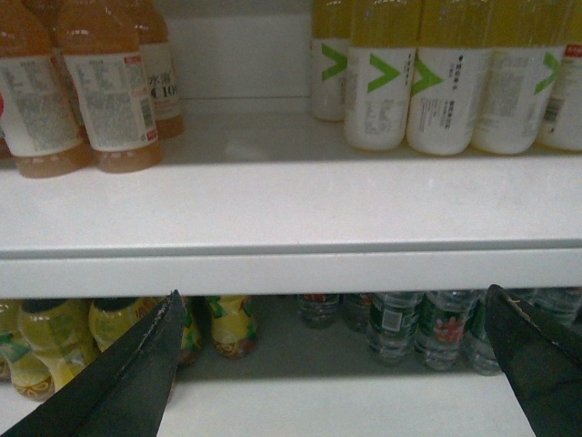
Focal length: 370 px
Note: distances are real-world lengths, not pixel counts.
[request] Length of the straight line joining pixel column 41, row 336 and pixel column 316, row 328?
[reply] Somewhere around 34.9 centimetres.
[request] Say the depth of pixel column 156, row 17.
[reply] Roughly 40.1 centimetres from the viewpoint.
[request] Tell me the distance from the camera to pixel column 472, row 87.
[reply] 33.8 centimetres, roughly.
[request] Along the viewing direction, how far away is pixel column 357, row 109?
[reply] Estimated at 37.3 centimetres.
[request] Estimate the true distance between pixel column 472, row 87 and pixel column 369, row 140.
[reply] That's roughly 10.5 centimetres.
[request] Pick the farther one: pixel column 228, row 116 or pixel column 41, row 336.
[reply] Pixel column 228, row 116 is deeper.
